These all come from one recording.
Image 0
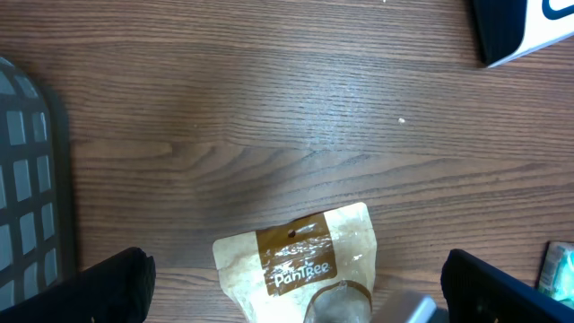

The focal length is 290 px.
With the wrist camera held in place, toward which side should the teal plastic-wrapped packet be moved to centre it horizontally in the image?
left

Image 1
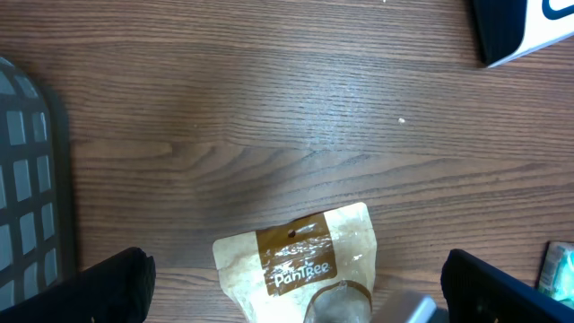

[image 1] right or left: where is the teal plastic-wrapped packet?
right

